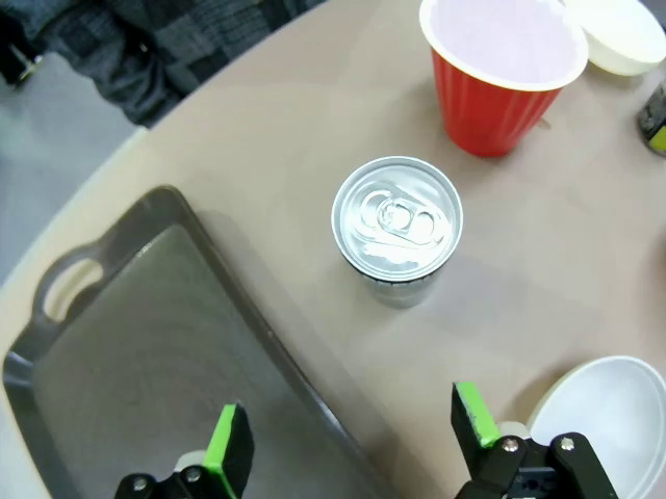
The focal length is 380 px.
The spot at <416, 267> from the dark can at <395, 230>, distance, in cm? Use a full sentence.
Answer:
The 3D distance between the spot at <416, 267> and the dark can at <395, 230> comes to 2.0 cm.
Report the depth value at the spot at <359, 377>. In cm, please. Use a full sentence.
Answer:
Measured from the camera, the spot at <359, 377> is 23.7 cm away.
How far away does the spot at <577, 33> sit from the point where this was shot, in cm? Use a full sentence.
Answer:
By my estimate, the spot at <577, 33> is 16.2 cm from the camera.
The dark can at <395, 230> or the spot at <176, 288>: which one is farther away from the camera? Use a full sentence.
Answer:
Of the dark can at <395, 230> and the spot at <176, 288>, the more remote from the camera is the spot at <176, 288>.
Out of the spot at <416, 267> and the spot at <494, 166>, which one is the farther away? Use a full sentence.
Answer:
In this photo, of the spot at <416, 267> and the spot at <494, 166>, the more distant one is the spot at <494, 166>.
